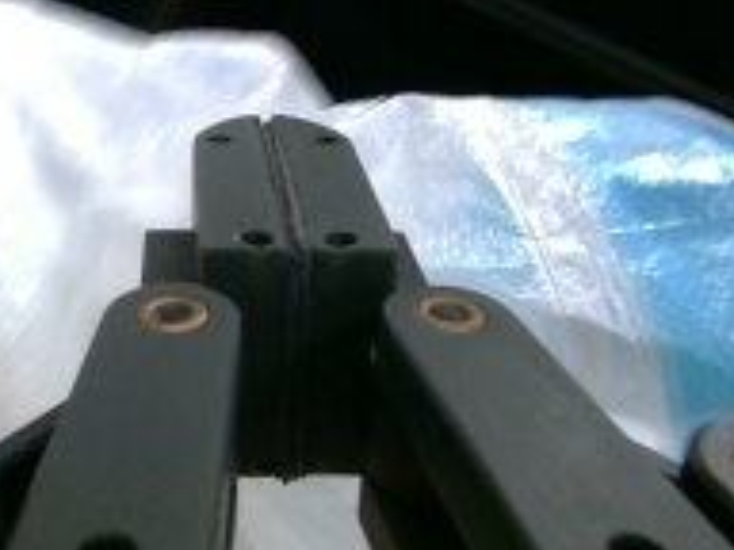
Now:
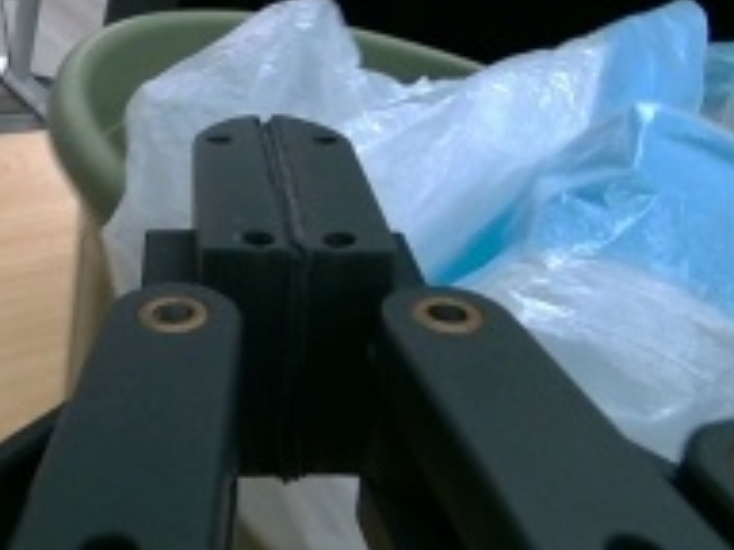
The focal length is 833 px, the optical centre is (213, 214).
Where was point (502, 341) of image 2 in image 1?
on the gripper
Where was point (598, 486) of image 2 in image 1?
on the gripper
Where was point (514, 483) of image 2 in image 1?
on the gripper
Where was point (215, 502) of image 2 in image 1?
on the gripper
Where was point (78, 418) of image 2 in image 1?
on the gripper
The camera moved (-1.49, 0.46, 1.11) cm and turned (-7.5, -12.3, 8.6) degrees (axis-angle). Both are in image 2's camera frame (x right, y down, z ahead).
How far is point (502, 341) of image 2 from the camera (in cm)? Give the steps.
In image 1: it moves with the camera, so can't triangulate
Estimated depth ~ 7.4 cm
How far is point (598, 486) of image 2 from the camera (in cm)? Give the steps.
In image 1: it moves with the camera, so can't triangulate
Estimated depth ~ 5.6 cm
